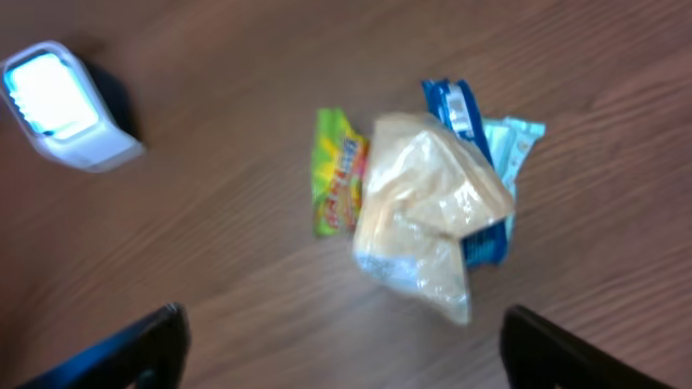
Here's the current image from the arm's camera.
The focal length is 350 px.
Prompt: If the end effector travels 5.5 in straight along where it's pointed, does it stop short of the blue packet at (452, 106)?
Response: yes

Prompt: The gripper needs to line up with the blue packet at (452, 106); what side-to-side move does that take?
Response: right: 4 in

